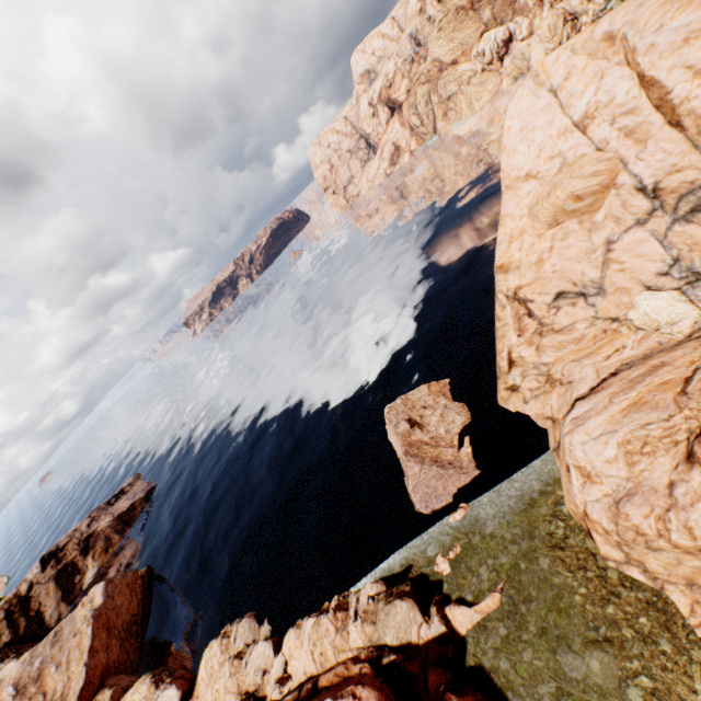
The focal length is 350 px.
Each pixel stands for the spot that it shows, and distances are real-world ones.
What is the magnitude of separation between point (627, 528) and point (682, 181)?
17841 mm

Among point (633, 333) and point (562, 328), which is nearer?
point (633, 333)

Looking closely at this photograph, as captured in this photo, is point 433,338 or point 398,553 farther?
point 433,338

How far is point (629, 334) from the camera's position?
22562 millimetres

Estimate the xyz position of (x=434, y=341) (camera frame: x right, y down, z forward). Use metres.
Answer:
(10.77, -1.20, 45.03)

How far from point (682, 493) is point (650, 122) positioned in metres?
18.4

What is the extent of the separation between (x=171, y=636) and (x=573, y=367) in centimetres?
5234

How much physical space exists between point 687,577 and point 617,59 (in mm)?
25742

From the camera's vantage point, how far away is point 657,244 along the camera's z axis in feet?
68.6

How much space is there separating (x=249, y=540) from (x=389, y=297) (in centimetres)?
4307

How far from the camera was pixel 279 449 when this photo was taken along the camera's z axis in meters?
53.5

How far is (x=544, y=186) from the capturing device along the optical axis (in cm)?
2552

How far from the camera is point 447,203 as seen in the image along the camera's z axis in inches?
2911

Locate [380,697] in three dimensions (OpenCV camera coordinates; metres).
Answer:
(1.47, 16.94, 17.12)

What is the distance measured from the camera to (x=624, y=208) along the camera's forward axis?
2188 centimetres

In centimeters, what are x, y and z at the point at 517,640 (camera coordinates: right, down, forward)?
(857, 1487, 1798)

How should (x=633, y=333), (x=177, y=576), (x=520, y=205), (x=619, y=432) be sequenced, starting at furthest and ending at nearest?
(x=177, y=576), (x=520, y=205), (x=633, y=333), (x=619, y=432)

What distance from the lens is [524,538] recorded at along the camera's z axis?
22.0 m

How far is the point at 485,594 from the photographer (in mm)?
20922

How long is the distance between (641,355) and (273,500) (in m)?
41.9

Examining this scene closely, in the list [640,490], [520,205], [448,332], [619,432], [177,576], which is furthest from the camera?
[177,576]

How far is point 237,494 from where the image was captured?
53375 mm

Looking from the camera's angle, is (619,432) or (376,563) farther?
(376,563)
